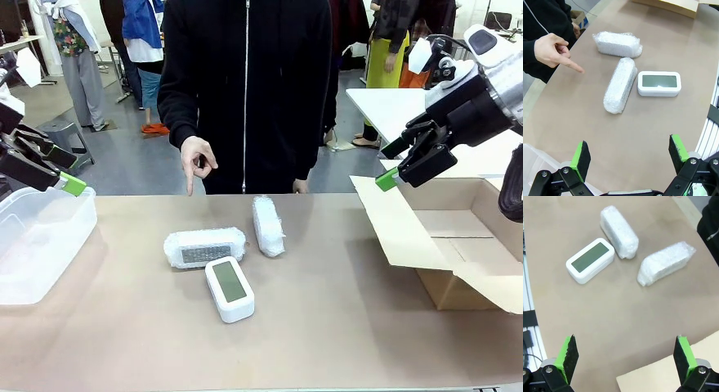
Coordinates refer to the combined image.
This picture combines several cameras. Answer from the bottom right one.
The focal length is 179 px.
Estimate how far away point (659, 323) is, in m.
0.47
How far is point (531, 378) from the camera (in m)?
0.09
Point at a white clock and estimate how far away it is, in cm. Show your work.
Location: (589, 259)
Edges: (571, 275), (611, 245)
Size in the image = √((611 - 571)² + (275 - 245)²) = 50 px
Actual size ≈ 14.0 cm
Distance = focal length × actual size / size in the image = 179 × 14.0 / 50 = 50.1 cm
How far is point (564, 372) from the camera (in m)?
0.11
